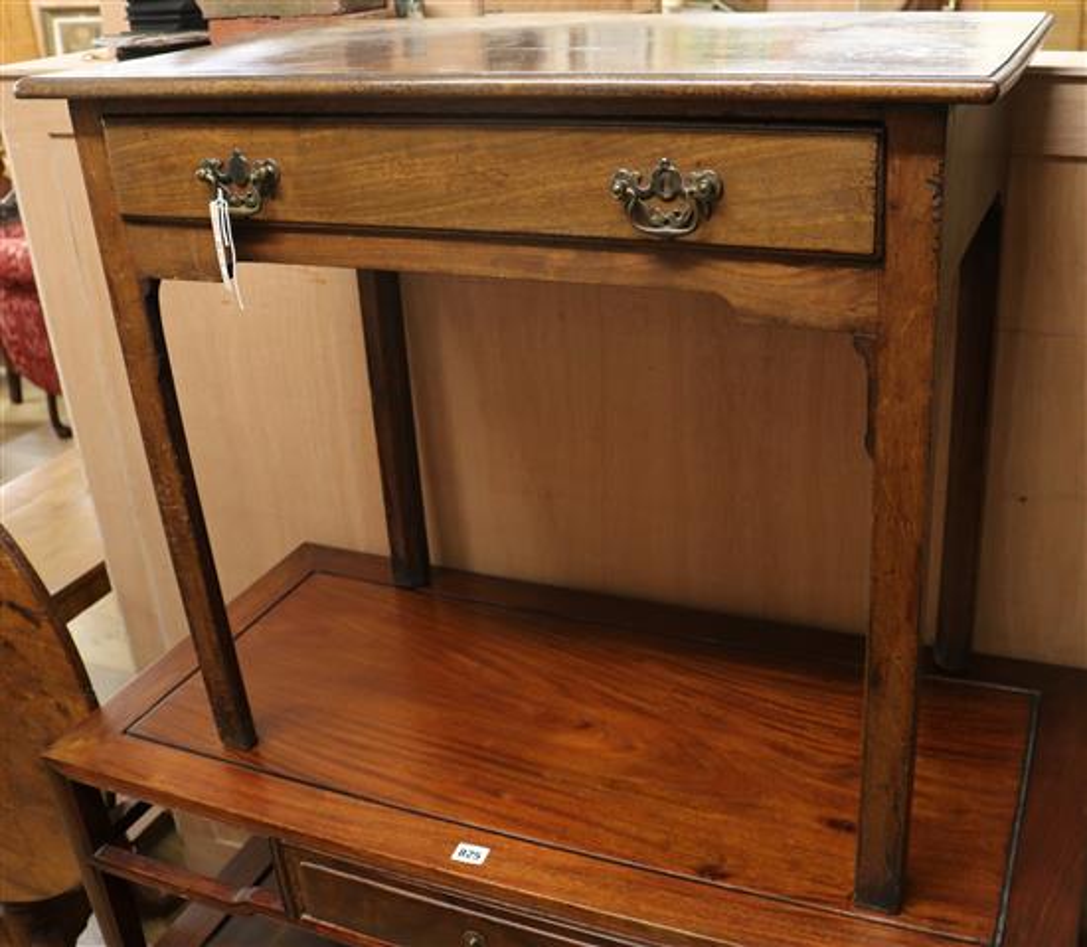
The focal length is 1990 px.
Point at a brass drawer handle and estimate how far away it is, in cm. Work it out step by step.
Position in the image: (667, 192)
Edge pixels: (611, 194), (720, 198)
Span in pixels = sqrt((720 - 611)**2 + (198 - 194)**2) = 109 px
Physical span ~ 8.6 cm
Depth = focal length * physical span / span in pixels = 1990 * 8.6 / 109 = 157.0 cm
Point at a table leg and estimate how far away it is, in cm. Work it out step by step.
Position in the image: (902, 503)
Edge pixels: (878, 906), (919, 111)
Span in pixels = sqrt((919 - 878)**2 + (906 - 111)**2) = 796 px
Physical span ~ 63.3 cm
Depth = focal length * physical span / span in pixels = 1990 * 63.3 / 796 = 158.2 cm
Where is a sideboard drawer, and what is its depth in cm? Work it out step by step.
Position in the image: (520, 178)
Edge pixels: (111, 161), (876, 190)
Span in pixels = sqrt((876 - 111)**2 + (190 - 161)**2) = 766 px
Physical span ~ 62.9 cm
Depth = focal length * physical span / span in pixels = 1990 * 62.9 / 766 = 163.4 cm
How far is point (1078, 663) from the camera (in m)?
2.126
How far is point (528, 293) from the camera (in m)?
2.222
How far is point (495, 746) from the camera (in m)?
2.062
